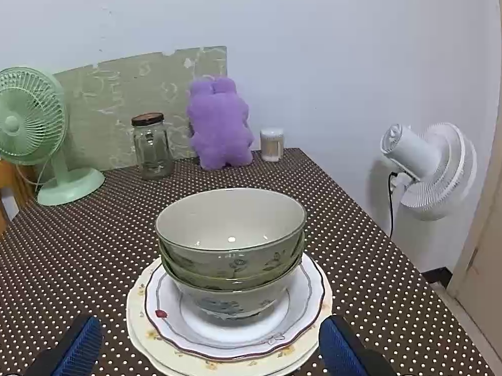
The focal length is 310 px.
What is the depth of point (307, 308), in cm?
26.3
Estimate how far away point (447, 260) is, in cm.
113.1
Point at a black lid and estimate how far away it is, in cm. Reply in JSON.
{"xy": [149, 118], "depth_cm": 60.3}
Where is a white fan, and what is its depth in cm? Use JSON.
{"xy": [436, 163], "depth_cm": 62.1}
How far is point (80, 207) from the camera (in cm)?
59.7
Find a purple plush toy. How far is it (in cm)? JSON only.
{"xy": [216, 109], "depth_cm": 64.1}
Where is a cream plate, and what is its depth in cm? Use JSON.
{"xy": [193, 331], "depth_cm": 28.2}
